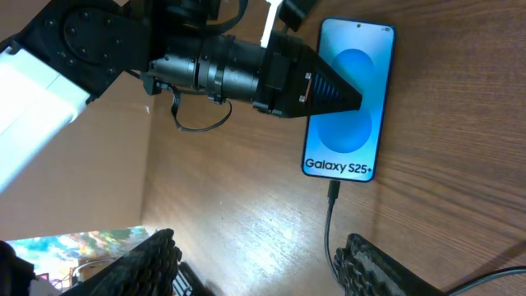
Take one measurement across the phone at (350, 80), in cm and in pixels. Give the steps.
Real span ≈ 16.3 cm
Endpoints: (337, 178), (359, 21)
Apparent span = √((359 - 337)² + (178 - 21)²) = 159 px
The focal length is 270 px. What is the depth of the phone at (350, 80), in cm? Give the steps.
Distance from the camera = focal length · real span / apparent span = 270 · 16.3 / 159 = 27.7 cm
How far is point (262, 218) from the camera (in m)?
0.41
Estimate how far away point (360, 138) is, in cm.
27.4
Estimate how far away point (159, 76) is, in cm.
23.2
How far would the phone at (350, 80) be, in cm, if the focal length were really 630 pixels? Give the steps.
Distance from the camera = focal length · real span / apparent span = 630 · 16.3 / 159 = 64.6 cm
